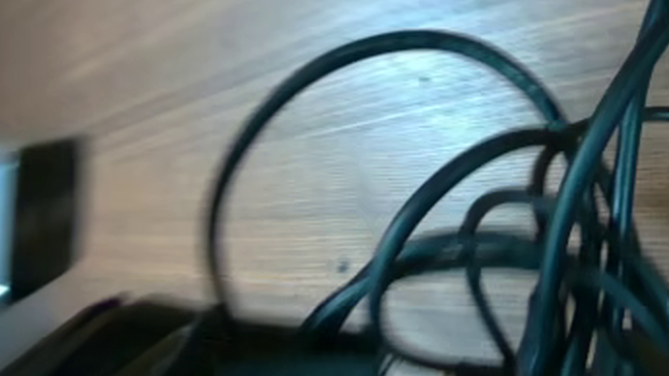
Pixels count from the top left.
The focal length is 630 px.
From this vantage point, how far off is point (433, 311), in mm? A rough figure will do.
345 mm
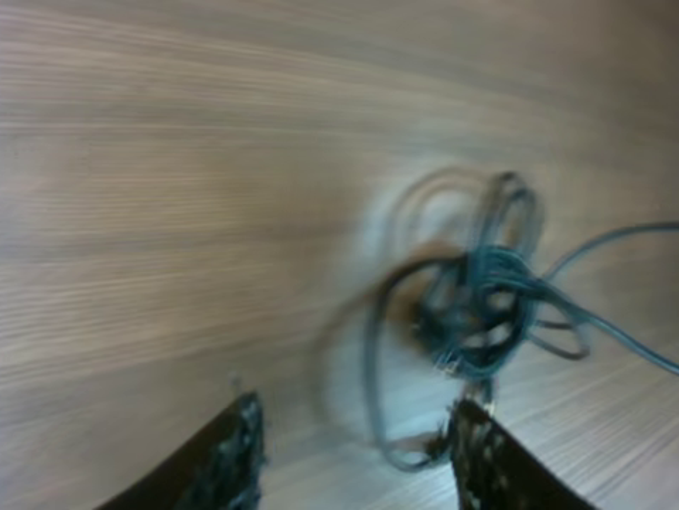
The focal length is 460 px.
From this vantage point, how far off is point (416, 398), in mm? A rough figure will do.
315 mm
